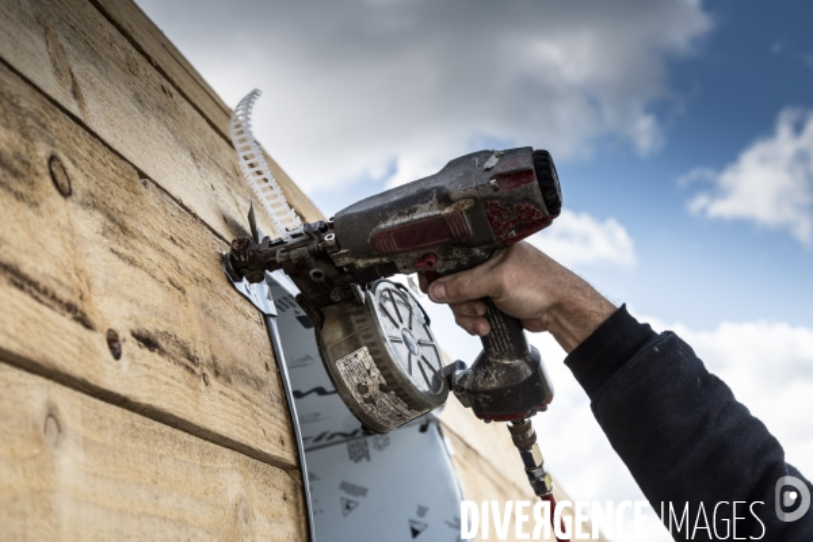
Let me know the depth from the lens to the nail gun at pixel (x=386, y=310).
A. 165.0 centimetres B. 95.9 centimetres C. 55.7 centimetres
B
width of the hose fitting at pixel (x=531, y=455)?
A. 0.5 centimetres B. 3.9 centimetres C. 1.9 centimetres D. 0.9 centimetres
C
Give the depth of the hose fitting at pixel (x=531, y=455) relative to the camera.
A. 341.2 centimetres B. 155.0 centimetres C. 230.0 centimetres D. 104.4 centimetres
D
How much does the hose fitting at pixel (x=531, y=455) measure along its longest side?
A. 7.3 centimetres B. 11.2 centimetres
A
